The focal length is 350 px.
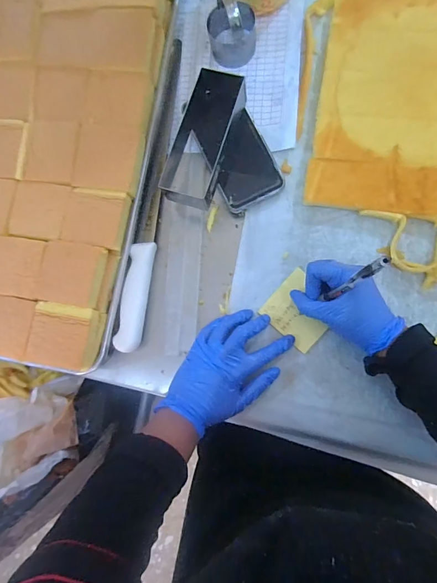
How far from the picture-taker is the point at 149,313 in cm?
46.4

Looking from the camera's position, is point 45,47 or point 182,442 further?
point 45,47

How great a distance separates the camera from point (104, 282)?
1.365 feet

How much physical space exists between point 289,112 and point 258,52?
0.363ft

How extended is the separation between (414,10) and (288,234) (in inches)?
12.60

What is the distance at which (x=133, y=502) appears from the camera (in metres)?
0.30

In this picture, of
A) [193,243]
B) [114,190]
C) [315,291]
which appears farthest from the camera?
[193,243]

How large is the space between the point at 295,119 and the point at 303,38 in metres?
0.11

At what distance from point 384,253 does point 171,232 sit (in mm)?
268

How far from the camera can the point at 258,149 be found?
0.44 m

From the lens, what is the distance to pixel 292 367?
420 mm

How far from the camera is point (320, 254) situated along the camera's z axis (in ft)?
1.42

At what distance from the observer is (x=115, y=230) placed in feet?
1.37

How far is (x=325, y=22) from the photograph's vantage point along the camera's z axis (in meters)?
0.45

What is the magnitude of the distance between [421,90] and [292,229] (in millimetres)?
221

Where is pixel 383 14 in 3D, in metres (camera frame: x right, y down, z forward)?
(0.207, -0.349, 0.434)

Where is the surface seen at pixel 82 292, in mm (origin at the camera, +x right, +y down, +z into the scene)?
(-156, 1, 397)

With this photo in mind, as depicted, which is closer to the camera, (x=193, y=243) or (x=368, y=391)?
(x=368, y=391)

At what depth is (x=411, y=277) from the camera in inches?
16.22

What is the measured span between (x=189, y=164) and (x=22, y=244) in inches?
9.10

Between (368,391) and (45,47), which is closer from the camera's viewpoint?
(368,391)

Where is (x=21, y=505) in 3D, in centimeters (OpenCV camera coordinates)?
(-22.9, 25.0, 40.3)

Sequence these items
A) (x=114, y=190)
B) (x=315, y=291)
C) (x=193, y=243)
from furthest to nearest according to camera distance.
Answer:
(x=193, y=243) > (x=114, y=190) > (x=315, y=291)
